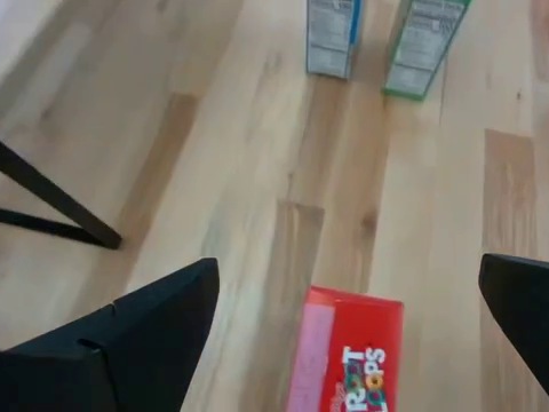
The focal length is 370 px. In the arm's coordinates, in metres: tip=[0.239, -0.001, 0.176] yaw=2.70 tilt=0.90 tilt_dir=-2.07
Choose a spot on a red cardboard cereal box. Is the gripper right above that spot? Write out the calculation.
Red cardboard cereal box: at (348, 353)
Spot straight below the gripper: (325, 333)
Gap right in the picture ≈ 0.010 m
Gap up in the picture ≈ -0.010 m
Picture right, in the arm's axes = (cos(yaw), sin(yaw)) = (cos(2.70), sin(2.70)) = (-0.904, 0.427)
Picture up, in the arm's axes = (-sin(yaw), cos(yaw)) = (-0.427, -0.904)
Move = gap right * picture right + gap up * picture up = 0.010 * (-0.904, 0.427) + (-0.010) * (-0.427, -0.904) = (-0.005, 0.013) m
Goal = tip + move = (0.239, -0.001) + (-0.005, 0.013) = (0.234, 0.012) m
Distance to move = sqrt((-0.005)^2 + 0.013^2) = 0.014 m
Lined up (within 0.02 m)? 0.014 < 0.02, so yes
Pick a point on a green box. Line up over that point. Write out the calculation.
Green box: at (429, 18)
Spot straight below the gripper: (325, 333)
Gap right in the picture ≈ 0.083 m
Gap up in the picture ≈ 0.233 m
Picture right, in the arm's axes = (cos(yaw), sin(yaw)) = (cos(2.70), sin(2.70)) = (-0.904, 0.427)
Picture up, in the arm's axes = (-sin(yaw), cos(yaw)) = (-0.427, -0.904)
Move = gap right * picture right + gap up * picture up = 0.083 * (-0.904, 0.427) + 0.233 * (-0.427, -0.904) = (-0.175, -0.175) m
Goal = tip + move = (0.239, -0.001) + (-0.175, -0.175) = (0.064, -0.176) m
Distance to move = sqrt((-0.175)^2 + (-0.175)^2) = 0.247 m
Lined up before the move (within 0.02 m)? 0.247 >= 0.02, so no
